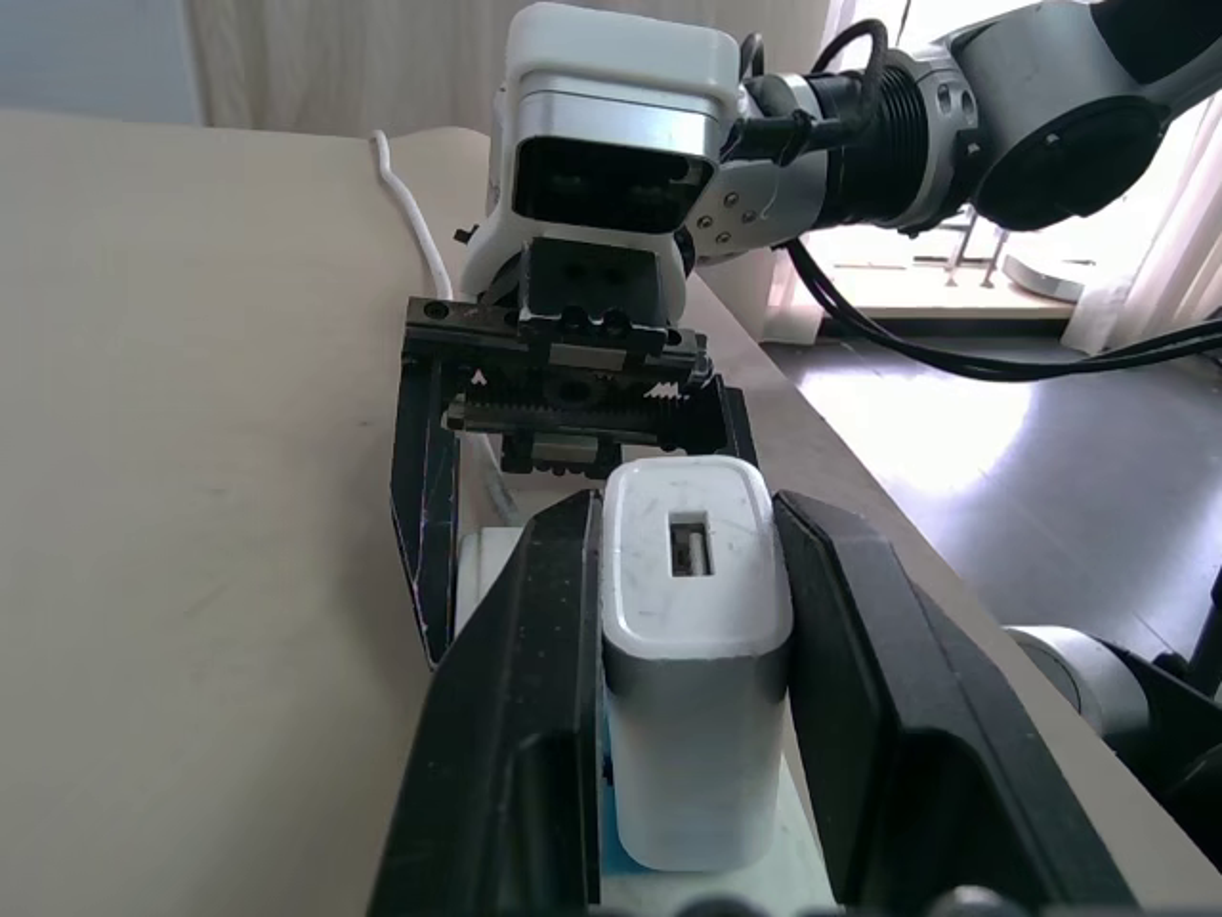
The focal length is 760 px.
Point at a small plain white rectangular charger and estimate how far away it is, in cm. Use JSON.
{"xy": [692, 660], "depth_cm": 8.1}
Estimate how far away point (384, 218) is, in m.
0.41
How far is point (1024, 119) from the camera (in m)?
0.26
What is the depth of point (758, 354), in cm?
31.7
